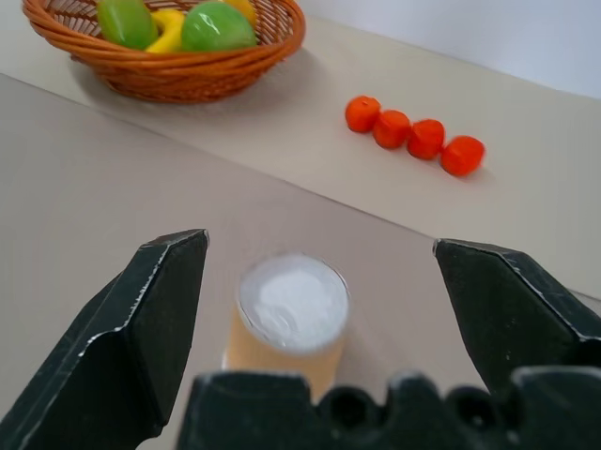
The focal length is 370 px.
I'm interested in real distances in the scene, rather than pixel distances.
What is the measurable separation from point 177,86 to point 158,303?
1.129ft

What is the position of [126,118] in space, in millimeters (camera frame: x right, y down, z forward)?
(-173, -106, 375)

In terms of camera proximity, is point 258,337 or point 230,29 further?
point 230,29

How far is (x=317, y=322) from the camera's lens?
0.167 metres

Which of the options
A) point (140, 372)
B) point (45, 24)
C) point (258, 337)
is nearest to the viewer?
point (140, 372)

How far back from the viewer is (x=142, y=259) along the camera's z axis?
71 millimetres

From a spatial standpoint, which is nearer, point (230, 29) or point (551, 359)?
point (551, 359)

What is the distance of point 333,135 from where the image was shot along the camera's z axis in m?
0.410

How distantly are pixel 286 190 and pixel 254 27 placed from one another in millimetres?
224

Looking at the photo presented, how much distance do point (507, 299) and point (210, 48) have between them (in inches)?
14.51

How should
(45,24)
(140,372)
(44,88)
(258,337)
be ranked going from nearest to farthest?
(140,372), (258,337), (45,24), (44,88)

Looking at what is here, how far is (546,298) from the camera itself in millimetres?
64

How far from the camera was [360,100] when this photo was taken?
399 millimetres

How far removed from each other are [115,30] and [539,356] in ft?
1.456

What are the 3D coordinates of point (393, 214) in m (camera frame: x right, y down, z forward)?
(0.089, -0.008, 0.339)

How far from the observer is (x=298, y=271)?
0.612 ft

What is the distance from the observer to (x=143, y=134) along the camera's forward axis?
1.187 ft

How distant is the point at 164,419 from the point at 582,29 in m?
0.704

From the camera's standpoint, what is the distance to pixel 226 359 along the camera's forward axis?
8.89 inches

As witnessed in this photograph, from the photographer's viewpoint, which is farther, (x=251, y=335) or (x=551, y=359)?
(x=251, y=335)

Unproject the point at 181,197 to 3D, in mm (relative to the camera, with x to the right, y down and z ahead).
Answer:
(-97, -22, 315)

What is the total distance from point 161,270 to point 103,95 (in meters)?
0.400

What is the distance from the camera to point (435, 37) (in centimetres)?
59.4
